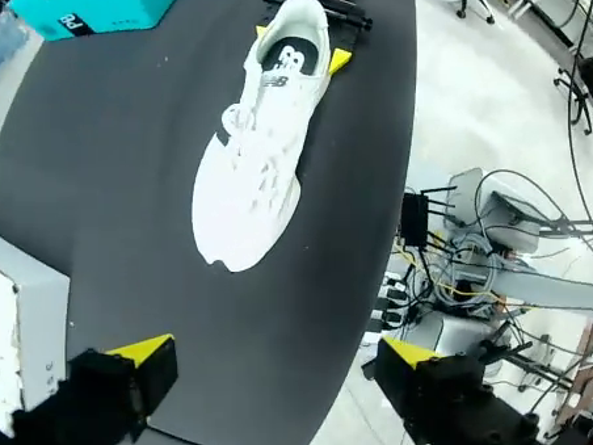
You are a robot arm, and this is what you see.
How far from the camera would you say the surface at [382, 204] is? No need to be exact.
33 centimeters
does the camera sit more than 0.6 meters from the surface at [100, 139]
no
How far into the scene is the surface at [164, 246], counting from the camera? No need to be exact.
30 centimeters
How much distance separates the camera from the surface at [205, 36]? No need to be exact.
32 centimeters
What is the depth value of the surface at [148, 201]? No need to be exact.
30 centimeters
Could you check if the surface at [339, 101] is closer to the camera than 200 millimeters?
no
